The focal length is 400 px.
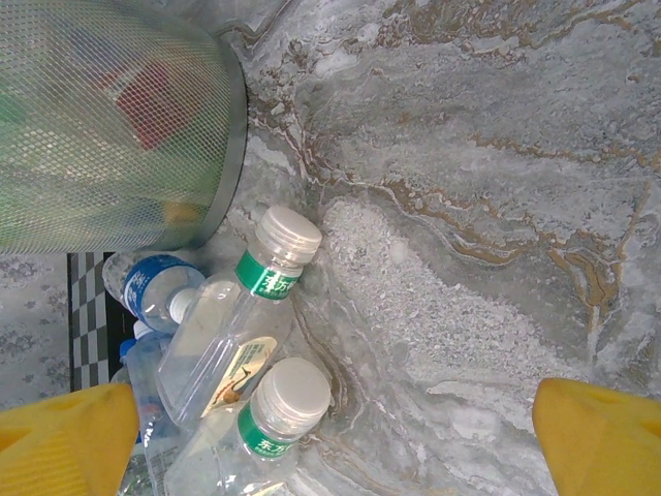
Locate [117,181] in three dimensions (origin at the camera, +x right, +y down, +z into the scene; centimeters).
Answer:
(-15.0, -4.7, 28.0)

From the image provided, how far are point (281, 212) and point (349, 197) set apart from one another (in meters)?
0.043

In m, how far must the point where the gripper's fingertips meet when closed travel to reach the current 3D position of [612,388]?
0.120

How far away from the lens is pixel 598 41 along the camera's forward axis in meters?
0.157

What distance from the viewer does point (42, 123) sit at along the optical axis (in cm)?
23.6

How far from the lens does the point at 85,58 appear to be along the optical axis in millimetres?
247

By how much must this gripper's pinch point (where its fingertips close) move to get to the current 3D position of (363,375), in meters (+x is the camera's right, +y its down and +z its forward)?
(0.017, 0.040, 0.145)

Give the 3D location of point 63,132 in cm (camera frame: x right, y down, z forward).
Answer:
(-16.4, -7.1, 24.5)

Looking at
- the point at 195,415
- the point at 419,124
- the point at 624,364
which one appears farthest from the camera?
the point at 195,415

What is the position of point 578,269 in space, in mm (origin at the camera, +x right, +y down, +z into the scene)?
(98, 8, 159)

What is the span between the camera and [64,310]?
0.675 metres

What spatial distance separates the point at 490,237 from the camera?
0.186 metres

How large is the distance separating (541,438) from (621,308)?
0.086 metres

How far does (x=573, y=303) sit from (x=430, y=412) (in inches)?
3.53

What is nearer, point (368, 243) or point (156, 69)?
point (368, 243)

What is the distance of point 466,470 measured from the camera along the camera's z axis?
19.0 cm

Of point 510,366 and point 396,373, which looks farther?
point 396,373

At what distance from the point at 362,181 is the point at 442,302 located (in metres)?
0.088

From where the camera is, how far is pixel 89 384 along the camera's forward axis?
19.97 inches

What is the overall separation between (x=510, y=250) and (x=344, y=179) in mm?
114

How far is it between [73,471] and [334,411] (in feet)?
0.649

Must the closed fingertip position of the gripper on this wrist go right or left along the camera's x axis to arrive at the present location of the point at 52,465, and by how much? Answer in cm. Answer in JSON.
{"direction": "left", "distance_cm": 4.9}

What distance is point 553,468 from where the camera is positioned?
8.7 centimetres

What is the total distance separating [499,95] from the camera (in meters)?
0.185

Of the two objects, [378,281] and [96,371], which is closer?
[378,281]

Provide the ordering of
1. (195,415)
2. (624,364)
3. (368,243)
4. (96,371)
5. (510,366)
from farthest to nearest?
(96,371), (195,415), (368,243), (510,366), (624,364)

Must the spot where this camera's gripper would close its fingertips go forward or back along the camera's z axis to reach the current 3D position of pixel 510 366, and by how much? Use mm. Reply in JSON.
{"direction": "forward", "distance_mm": 84}
